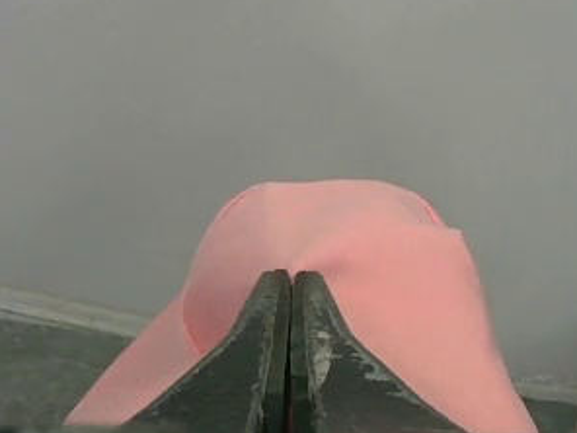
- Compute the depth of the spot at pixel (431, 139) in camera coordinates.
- 61.6 cm
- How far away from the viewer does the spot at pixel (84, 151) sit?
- 67.1 cm
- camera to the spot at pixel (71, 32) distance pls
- 60.2 cm
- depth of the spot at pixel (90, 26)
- 59.6 cm
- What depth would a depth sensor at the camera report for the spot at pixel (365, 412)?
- 8.3 cm
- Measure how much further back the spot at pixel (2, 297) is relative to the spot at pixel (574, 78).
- 21.6 cm
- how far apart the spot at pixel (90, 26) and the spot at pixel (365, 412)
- 56.6 cm
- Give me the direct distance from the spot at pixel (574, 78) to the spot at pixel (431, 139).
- 11.9 cm
